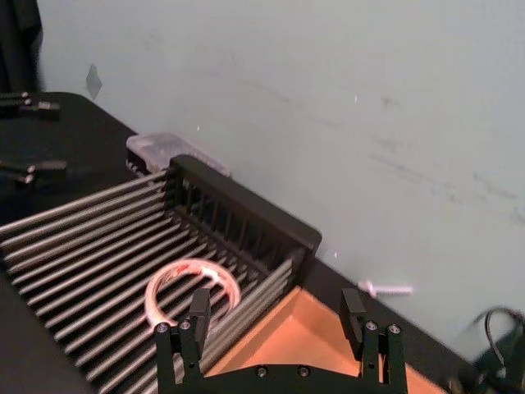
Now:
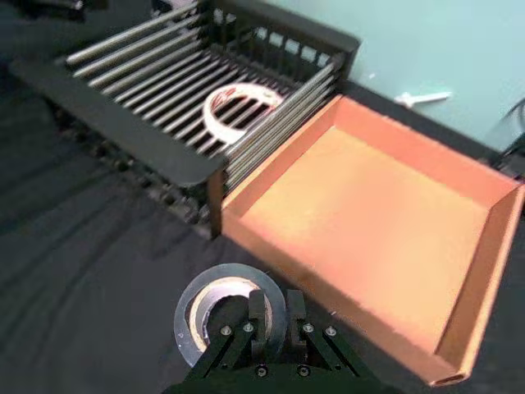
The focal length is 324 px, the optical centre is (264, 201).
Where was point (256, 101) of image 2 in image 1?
[210, 279]
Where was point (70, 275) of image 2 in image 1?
out of view
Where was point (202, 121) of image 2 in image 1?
[142, 303]
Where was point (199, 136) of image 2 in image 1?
[135, 324]
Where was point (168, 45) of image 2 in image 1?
[126, 209]
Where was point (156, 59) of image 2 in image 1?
[110, 221]
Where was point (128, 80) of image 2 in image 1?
[70, 245]
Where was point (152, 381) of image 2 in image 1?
out of view
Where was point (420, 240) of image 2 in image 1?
out of view
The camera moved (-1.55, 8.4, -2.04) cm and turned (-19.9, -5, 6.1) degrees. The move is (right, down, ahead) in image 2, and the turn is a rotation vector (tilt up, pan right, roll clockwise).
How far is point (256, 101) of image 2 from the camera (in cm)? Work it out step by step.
Match in image 1: (210, 279)
Lens distortion: small
Without the rotation = (210, 279) rotated by (19.9, 5, -6.1) degrees = (242, 168)
Parallax in y = 168 − 101 = 67 px
Pixels from centre = 168 − 201 = -33 px
Depth = (focal length × move down − pixels from centre × move ahead) / parallax = (324 × 8.4 − (-33) × (-2.04)) / 67 = (2721.6 − 67.32) / 67 = 2654.28 / 67 = 39.6 cm
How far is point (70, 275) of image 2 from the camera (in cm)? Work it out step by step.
Match in image 1: out of view, so can't triangulate
Estimated depth ≈ 25.2 cm
